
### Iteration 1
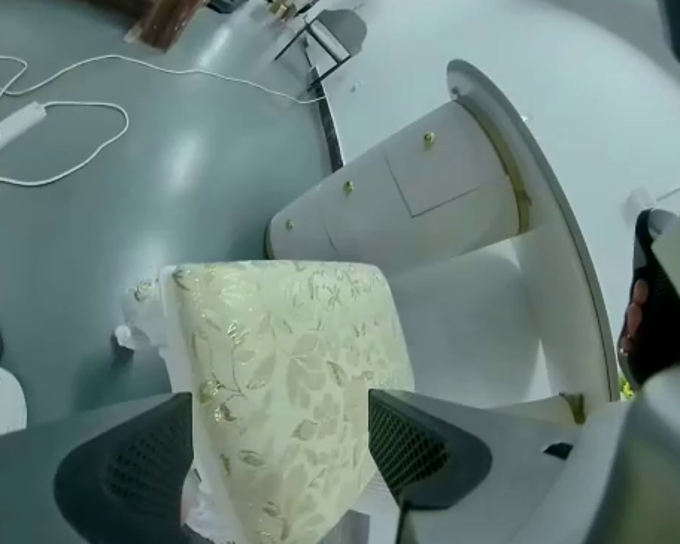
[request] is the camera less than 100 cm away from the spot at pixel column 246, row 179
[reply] Yep.
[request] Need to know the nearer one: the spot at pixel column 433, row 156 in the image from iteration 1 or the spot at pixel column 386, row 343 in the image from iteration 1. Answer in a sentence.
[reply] The closer one is the spot at pixel column 386, row 343 in the image from iteration 1.

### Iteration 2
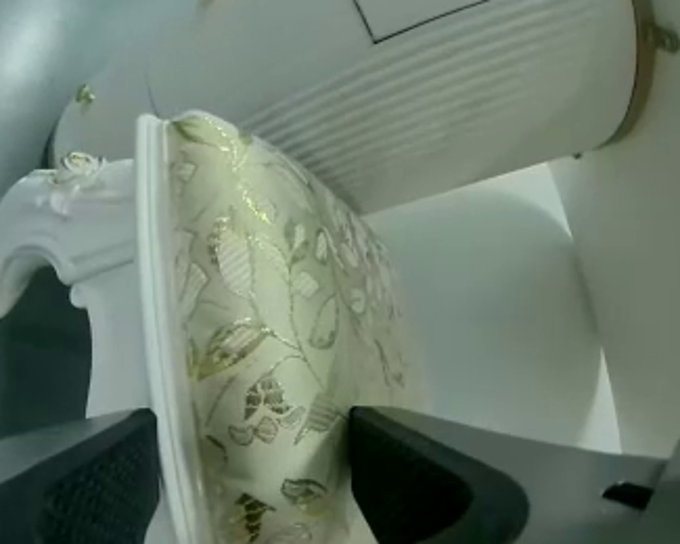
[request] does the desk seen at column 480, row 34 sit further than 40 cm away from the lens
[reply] Nope.
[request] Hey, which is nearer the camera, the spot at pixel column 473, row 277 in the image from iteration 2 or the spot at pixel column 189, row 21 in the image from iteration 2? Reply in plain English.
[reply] the spot at pixel column 189, row 21 in the image from iteration 2

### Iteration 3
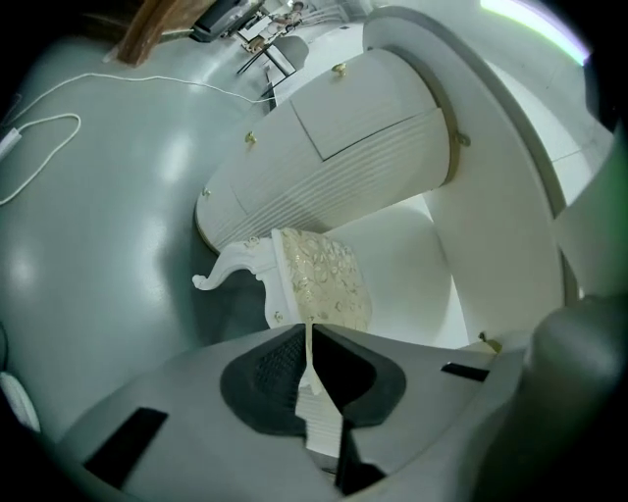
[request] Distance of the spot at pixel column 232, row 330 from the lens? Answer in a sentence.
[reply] It's 42.5 cm away.
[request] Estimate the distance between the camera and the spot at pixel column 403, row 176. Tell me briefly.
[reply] 23.4 cm, roughly.
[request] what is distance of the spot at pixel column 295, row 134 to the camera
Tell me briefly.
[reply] Depth: 22.8 cm.
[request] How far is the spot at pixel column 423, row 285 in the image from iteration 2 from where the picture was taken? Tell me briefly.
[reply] About 64.3 cm from the camera.
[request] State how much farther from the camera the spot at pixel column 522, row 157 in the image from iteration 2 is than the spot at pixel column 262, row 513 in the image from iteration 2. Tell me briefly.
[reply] 22.3 cm behind.
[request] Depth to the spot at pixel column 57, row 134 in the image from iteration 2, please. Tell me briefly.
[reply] Around 31.7 cm.
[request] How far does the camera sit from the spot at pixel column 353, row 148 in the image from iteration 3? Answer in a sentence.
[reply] It's 21.1 cm away.
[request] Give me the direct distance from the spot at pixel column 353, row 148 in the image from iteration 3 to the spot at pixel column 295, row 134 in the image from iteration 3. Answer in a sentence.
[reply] It's about 10.9 cm.
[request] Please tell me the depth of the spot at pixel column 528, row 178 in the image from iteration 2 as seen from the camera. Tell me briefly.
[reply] 59.7 cm, roughly.
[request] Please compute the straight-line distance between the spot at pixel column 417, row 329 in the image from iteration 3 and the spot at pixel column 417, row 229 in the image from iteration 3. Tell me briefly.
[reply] Best guess: 41.1 cm.
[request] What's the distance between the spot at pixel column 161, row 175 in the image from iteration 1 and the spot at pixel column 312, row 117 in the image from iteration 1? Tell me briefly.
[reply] Best guess: 154.6 cm.
